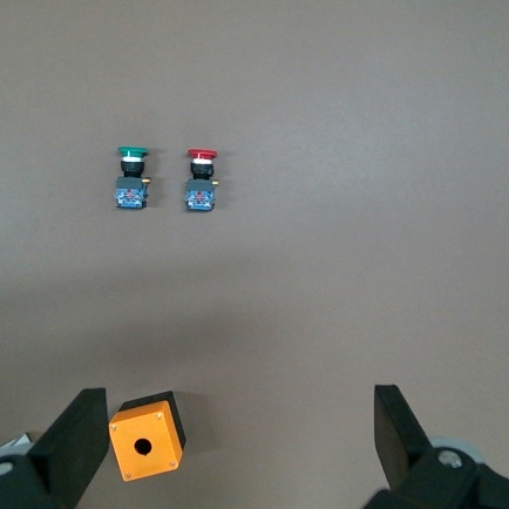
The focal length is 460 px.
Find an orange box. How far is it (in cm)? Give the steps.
Position in the image: (147, 435)
Edge pixels: (138, 399), (156, 473)
Size in pixels = √((156 − 138)² + (473 − 399)²) = 76 px
Physical size ≈ 9.5 cm
Depth = focal length × physical size / size in pixels = 460 × 9.5 / 76 = 57.5 cm
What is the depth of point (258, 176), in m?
0.61
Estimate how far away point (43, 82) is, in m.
0.59
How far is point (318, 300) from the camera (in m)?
0.62
